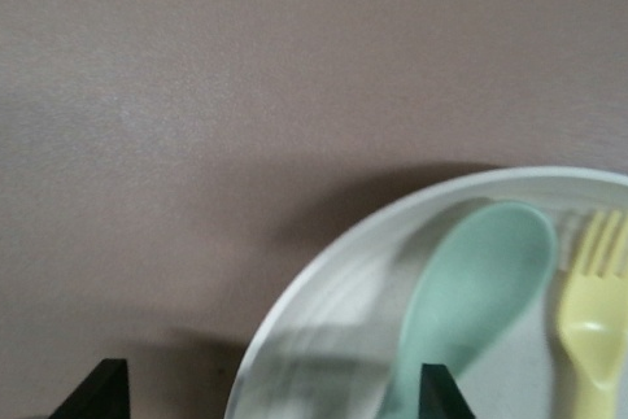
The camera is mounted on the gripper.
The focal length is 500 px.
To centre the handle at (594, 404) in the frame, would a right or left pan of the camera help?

right

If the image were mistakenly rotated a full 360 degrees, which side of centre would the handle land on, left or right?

right

